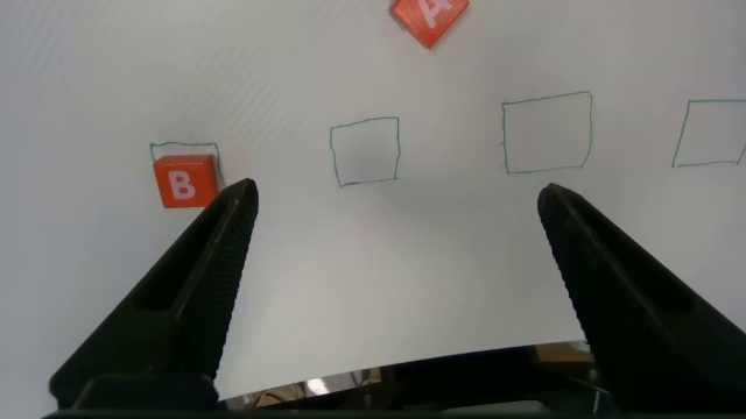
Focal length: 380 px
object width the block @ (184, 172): 3.3cm
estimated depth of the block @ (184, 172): 21.9cm
